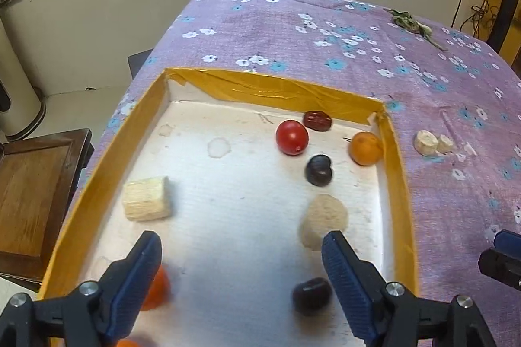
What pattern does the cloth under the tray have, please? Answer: It has a pattern of small white and blue flowers.
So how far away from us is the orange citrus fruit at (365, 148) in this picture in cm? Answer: Approx. 22.0cm
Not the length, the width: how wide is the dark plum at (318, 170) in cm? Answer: Approx. 2.4cm
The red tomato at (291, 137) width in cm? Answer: Approx. 3.0cm
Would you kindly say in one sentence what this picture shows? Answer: It shows a gripper's two fingers over a yellow-edged white tray with several small fruit-like items and pale chunks in it.
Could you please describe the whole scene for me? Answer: A shallow white tray with yellow-taped edges sits on a purple cloth, holding small food-like items in red, orange, dark and pale colours. Two gripper fingers reach in from the bottom of the view, and a couple of pale pieces lie on the cloth to the right of the tray. A brown wooden piece of furniture stands on the left.
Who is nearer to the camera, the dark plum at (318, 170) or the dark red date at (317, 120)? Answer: The dark plum
